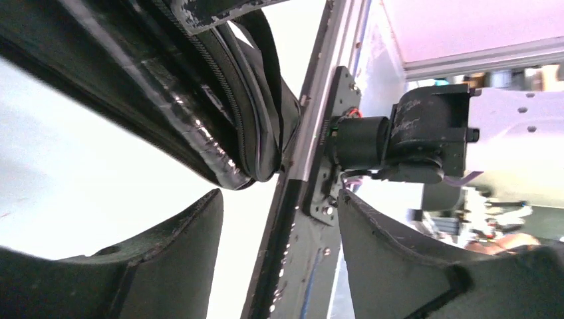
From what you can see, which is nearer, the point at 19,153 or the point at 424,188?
the point at 19,153

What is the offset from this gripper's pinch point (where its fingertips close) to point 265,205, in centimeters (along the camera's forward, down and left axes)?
(11.8, 2.4, 1.5)

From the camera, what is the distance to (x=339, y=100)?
362 mm

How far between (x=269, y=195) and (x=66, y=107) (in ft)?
0.560

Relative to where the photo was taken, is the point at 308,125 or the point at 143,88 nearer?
the point at 143,88

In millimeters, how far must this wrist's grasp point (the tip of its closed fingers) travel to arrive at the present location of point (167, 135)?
86

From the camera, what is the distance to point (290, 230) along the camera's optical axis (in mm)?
295

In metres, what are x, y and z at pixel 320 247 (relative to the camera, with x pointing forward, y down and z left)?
(0.341, 0.104, -0.045)

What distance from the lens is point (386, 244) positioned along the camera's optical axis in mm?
80

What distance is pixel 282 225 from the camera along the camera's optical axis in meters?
0.296

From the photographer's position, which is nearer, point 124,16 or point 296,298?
point 124,16

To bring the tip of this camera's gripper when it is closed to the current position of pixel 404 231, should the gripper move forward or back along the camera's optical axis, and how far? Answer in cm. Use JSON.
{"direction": "back", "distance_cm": 6.0}

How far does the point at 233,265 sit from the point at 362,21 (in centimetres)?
39.7

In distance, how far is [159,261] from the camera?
0.237ft

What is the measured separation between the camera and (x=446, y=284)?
0.051 metres

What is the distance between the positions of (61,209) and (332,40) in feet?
1.129

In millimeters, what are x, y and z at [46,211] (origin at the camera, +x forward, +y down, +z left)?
(136, 24, 114)

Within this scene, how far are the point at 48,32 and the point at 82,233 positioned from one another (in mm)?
100

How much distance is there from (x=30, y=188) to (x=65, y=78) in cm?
5.5

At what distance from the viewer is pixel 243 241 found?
0.245 m

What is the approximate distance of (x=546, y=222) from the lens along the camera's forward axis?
102.04 inches

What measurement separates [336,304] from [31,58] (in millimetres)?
395

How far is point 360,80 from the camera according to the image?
429mm

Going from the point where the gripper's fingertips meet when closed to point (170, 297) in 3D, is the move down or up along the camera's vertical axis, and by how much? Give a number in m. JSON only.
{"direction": "down", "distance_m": 0.020}

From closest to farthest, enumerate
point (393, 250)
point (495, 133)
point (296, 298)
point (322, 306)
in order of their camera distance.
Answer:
1. point (393, 250)
2. point (495, 133)
3. point (296, 298)
4. point (322, 306)

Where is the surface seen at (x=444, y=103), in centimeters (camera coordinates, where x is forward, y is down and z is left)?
(26.7, -5.4, -15.1)

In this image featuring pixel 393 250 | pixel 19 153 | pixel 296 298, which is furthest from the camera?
pixel 296 298
